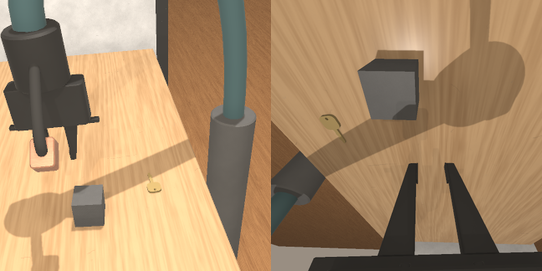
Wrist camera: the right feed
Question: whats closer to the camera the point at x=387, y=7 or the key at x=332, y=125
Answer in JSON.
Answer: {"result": "point at x=387, y=7"}

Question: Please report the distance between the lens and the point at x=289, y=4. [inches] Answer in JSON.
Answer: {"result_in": 5.0}

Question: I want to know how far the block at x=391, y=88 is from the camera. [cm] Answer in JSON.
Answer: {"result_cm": 11.3}

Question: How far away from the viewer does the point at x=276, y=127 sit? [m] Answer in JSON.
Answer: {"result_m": 1.178}

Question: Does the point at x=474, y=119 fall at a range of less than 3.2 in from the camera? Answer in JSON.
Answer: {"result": false}

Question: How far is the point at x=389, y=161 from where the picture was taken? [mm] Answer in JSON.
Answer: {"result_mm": 245}

